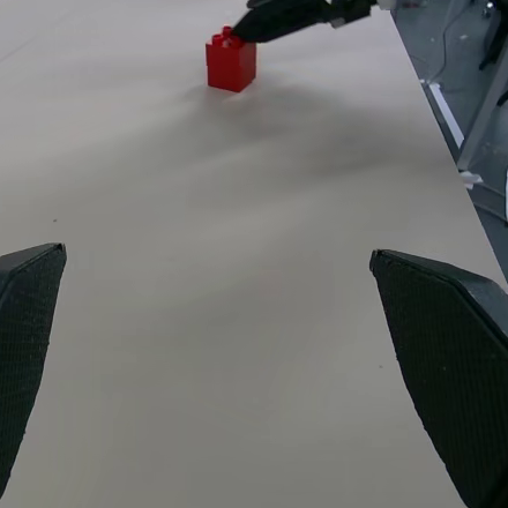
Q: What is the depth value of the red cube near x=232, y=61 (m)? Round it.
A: It's 0.38 m away.
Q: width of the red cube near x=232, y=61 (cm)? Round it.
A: Somewhere near 4 cm.
